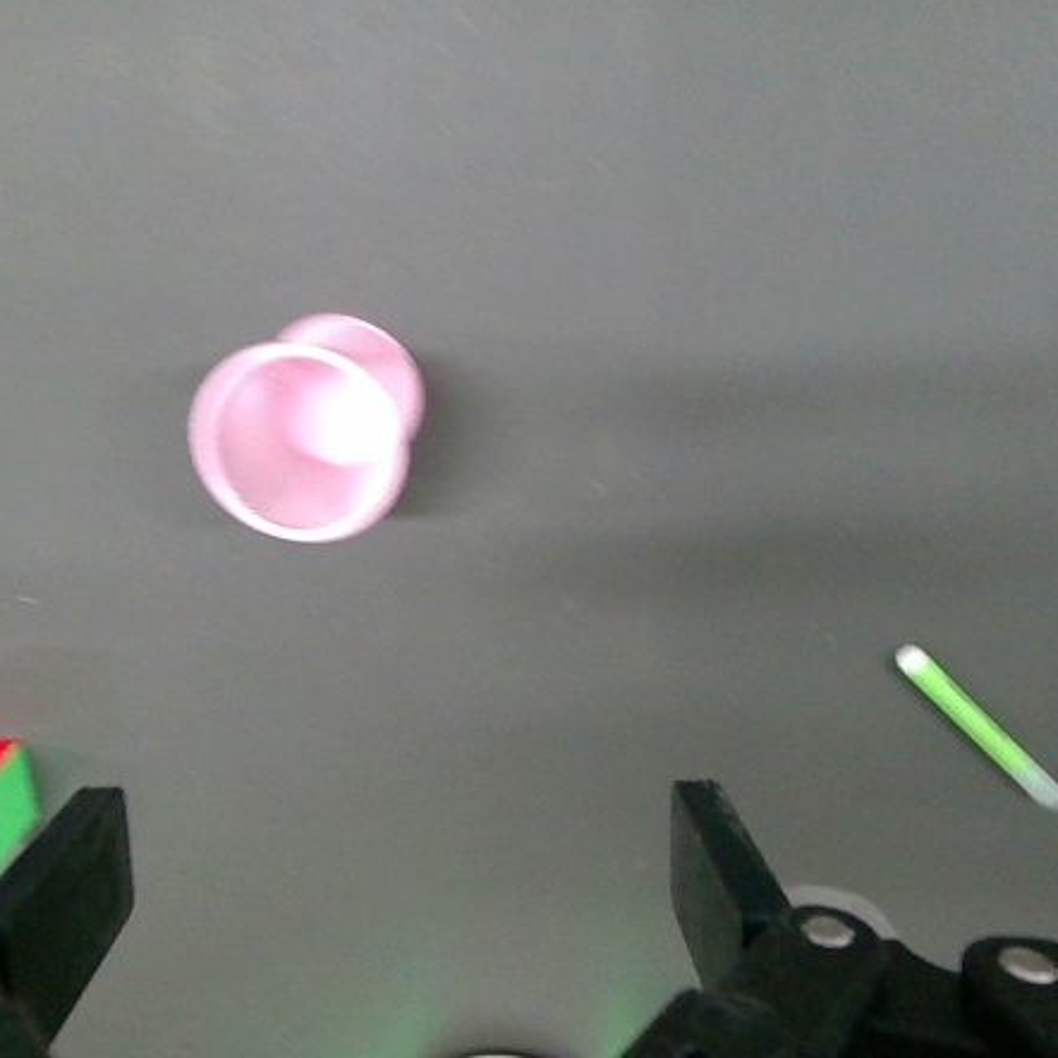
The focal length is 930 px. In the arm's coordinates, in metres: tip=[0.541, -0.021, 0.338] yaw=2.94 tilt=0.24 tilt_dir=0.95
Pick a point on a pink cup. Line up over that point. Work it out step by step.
Pink cup: at (300, 427)
Spot straight below the gripper: (505, 415)
Offset right in the picture ≈ -0.109 m
Offset up in the picture ≈ -0.005 m
Picture right, in the arm's axes = (cos(yaw), sin(yaw)) = (cos(2.94), sin(2.94)) = (-0.980, 0.200)
Picture up, in the arm's axes = (-sin(yaw), cos(yaw)) = (-0.200, -0.980)
Move = offset right · picture right + offset up · picture up = -0.109 · (-0.980, 0.200) + (-0.005) · (-0.200, -0.980) = (0.108, -0.017) m
Target = tip + move = (0.541, -0.021) + (0.108, -0.017) = (0.649, -0.038) m
Length of the move = √(0.108² + (-0.017)²) = 0.109 m
Lined up before the move (within 0.02 m)? 0.109 ≥ 0.02, so no
